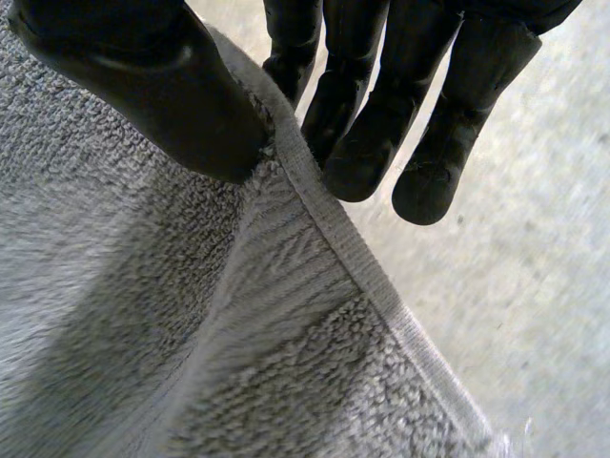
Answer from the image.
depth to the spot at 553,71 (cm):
65.7
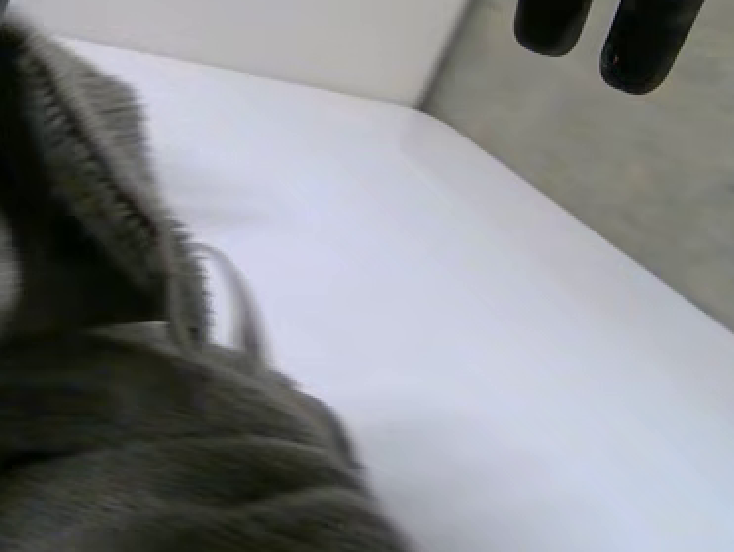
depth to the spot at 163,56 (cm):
67.7
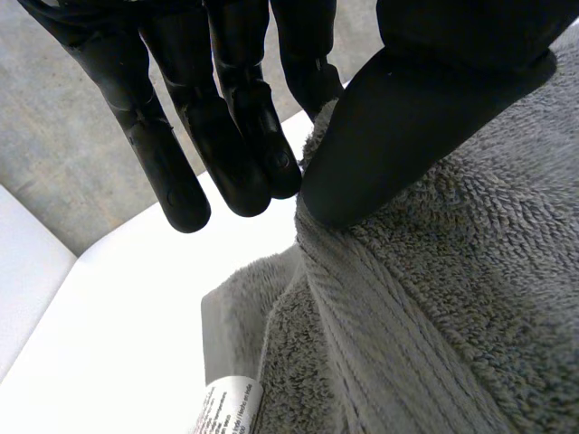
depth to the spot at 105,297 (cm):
40.4
